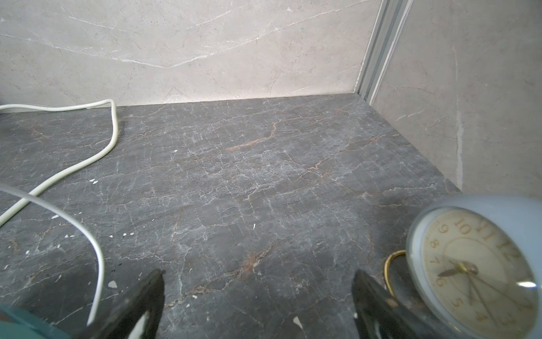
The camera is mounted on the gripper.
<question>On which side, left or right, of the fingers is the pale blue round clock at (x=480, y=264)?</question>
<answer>right</answer>
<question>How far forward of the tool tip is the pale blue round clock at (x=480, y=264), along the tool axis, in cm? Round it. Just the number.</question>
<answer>2</answer>
